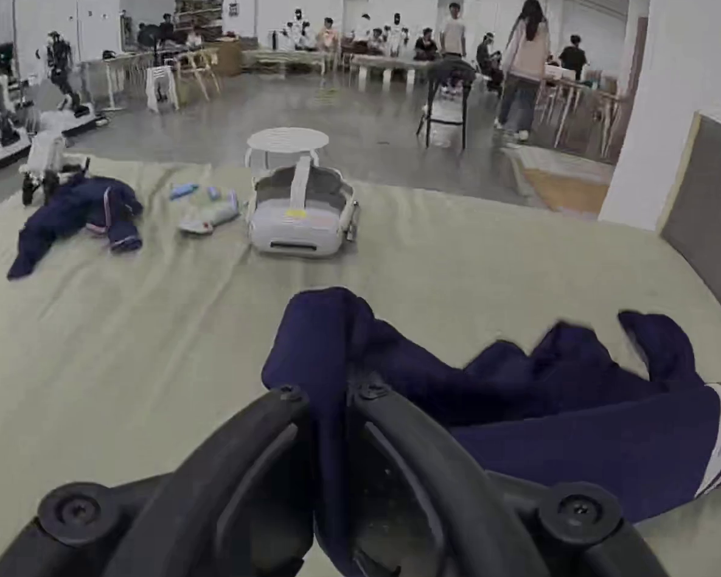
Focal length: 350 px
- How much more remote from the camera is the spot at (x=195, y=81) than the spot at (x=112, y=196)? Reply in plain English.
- The gap is 3.09 meters.
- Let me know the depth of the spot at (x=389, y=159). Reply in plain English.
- Somewhere near 2.45 meters.
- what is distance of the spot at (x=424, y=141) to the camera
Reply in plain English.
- About 2.86 meters.
